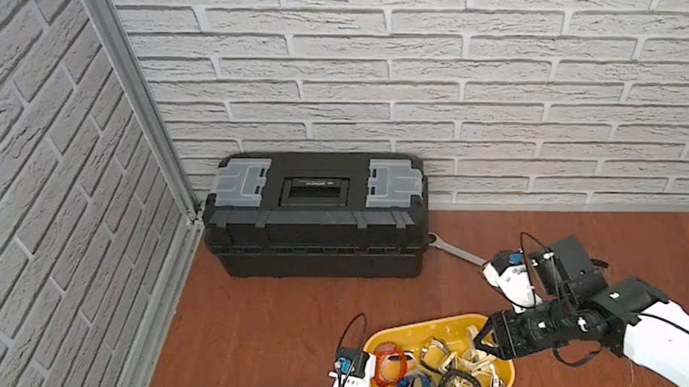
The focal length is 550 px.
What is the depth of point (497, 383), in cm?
91.2
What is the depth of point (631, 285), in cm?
61.0
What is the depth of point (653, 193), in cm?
124.6
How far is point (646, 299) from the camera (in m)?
0.59
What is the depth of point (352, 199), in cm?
99.8
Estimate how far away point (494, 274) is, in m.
0.77
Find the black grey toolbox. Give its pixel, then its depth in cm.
(327, 214), 97.8 cm
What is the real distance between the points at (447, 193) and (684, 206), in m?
0.55
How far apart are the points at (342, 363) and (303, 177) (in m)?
0.52
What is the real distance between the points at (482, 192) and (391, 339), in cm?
45.9
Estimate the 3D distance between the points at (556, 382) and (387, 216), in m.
0.42
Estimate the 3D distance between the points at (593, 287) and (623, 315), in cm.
8.1
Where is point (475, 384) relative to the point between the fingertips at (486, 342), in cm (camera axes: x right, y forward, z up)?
-1.0, 7.3, -8.0
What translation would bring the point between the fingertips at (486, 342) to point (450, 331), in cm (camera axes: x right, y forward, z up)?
-4.7, 16.0, -0.4
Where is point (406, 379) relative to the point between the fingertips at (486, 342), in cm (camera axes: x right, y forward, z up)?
-12.4, 11.0, -7.9
